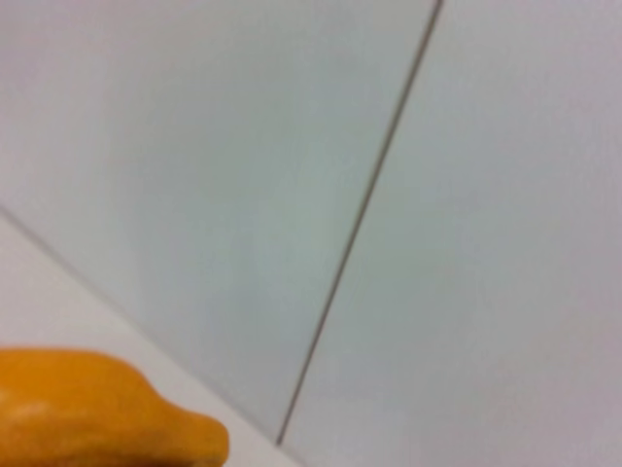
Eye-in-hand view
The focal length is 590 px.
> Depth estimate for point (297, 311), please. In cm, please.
33.1 cm
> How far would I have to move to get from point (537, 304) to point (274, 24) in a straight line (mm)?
179 mm
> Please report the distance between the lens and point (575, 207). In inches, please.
9.4 in
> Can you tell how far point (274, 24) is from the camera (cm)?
28.9 cm
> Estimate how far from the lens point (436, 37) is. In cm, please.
25.0 cm
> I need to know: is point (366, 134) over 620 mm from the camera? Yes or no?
no
